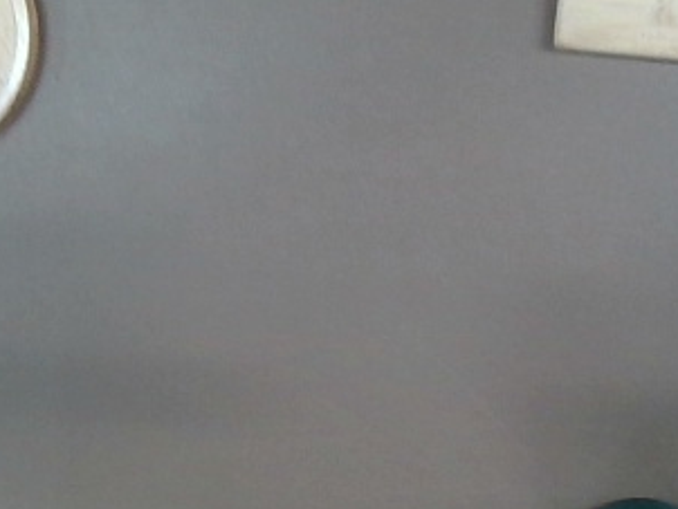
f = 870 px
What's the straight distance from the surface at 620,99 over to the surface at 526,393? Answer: My estimate is 6.6 inches.
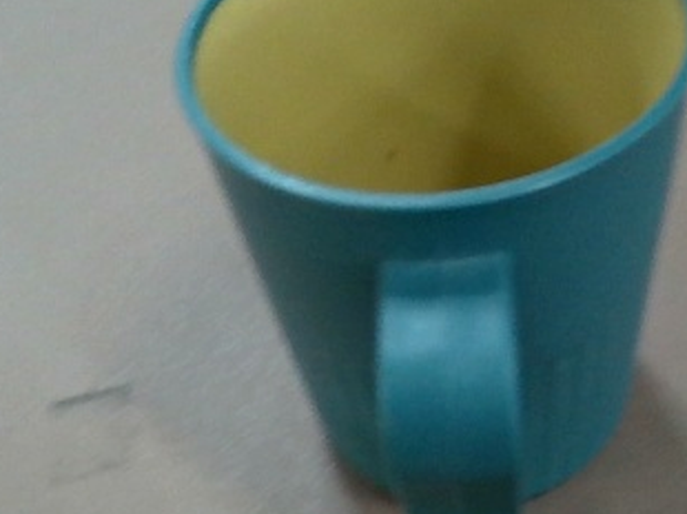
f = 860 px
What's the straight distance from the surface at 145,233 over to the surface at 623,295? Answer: My estimate is 6.2 inches.
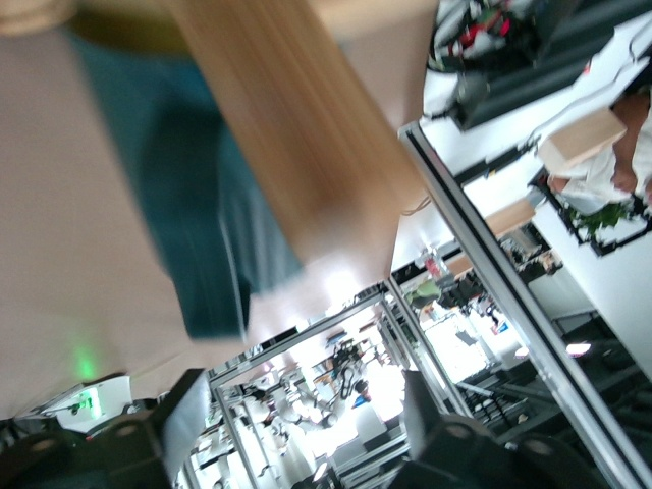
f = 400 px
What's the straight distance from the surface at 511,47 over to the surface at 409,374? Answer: My estimate is 23.4 inches.
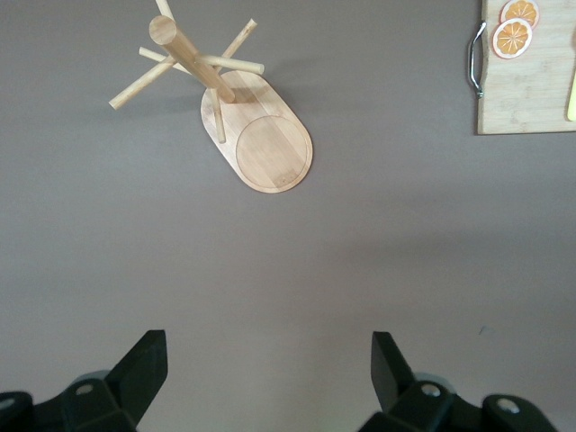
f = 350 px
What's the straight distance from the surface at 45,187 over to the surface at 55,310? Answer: My estimate is 9.0 inches.
